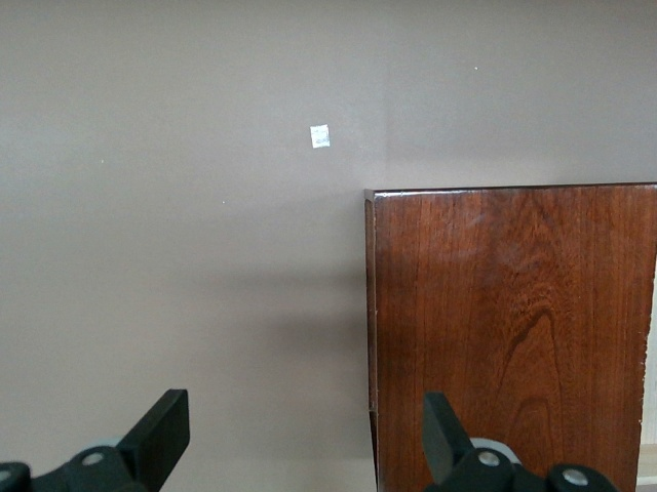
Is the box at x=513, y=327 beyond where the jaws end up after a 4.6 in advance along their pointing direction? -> yep
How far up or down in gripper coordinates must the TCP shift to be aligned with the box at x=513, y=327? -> The up/down move of the end effector in its own frame that lines it up with the box at x=513, y=327 is 2.7 cm down.
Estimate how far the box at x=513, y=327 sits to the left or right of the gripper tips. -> Centering the tool tip on the box at x=513, y=327 calls for a sideways translation of 17.9 cm right.
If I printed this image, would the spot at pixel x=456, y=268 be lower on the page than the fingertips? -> Nope.
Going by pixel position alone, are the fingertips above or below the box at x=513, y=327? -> The fingertips appear below the box at x=513, y=327 in the image.
